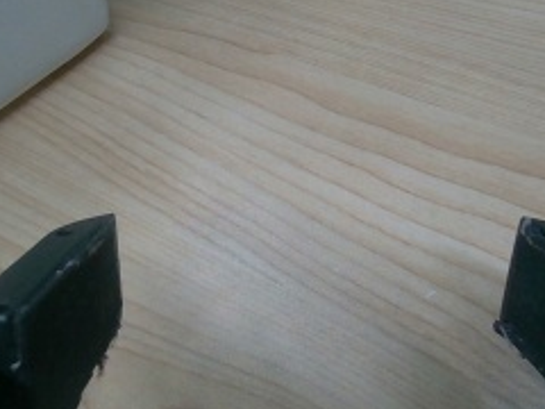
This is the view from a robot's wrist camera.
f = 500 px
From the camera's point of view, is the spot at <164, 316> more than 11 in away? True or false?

False

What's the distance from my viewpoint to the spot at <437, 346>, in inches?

4.6 in

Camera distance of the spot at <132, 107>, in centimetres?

18.3 cm

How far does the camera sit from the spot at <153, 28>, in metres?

0.217 m

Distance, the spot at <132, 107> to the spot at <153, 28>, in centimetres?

5.3 cm

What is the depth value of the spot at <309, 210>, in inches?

5.7 in

